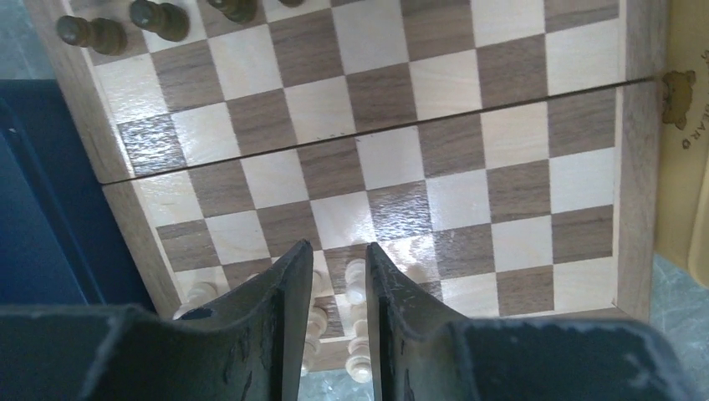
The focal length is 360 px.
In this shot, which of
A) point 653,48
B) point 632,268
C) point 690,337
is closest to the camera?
point 653,48

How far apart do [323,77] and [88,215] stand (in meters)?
0.144

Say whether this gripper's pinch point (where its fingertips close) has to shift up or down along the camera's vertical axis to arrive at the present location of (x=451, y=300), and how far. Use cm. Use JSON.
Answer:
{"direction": "down", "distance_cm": 3.9}

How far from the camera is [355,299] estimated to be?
0.211 m

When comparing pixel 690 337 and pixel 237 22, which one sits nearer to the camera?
pixel 237 22

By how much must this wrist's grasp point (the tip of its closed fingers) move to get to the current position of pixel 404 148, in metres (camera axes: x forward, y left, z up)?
(0.031, -0.031, 0.045)

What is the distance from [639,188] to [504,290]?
84mm

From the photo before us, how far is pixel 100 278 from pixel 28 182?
5.8 cm

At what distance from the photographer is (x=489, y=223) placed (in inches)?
7.49

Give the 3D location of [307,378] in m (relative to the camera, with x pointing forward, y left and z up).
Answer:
(0.265, 0.034, -0.130)

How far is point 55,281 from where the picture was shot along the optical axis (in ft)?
0.808

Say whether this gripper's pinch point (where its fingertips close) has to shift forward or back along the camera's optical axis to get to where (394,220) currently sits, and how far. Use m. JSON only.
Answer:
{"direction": "forward", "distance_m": 0.044}

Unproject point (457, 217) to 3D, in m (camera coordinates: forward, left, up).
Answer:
(0.190, -0.055, -0.008)

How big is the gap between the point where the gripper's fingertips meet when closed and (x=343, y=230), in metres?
0.048

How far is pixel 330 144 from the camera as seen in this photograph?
0.599 feet

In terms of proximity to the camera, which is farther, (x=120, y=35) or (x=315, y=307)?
(x=315, y=307)

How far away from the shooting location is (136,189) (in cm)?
19.8

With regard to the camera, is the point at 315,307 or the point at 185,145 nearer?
the point at 185,145

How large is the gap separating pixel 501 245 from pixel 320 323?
0.363 ft

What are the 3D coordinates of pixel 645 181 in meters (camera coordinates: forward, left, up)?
(0.177, -0.145, 0.010)

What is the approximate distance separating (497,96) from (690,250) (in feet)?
0.377

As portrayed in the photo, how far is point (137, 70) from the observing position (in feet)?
0.583

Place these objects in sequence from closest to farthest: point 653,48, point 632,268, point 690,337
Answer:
point 653,48
point 632,268
point 690,337

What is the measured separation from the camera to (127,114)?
185 millimetres

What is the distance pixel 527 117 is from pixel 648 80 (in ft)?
0.176

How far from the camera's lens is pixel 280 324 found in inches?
3.30

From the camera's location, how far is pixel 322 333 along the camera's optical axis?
215 mm
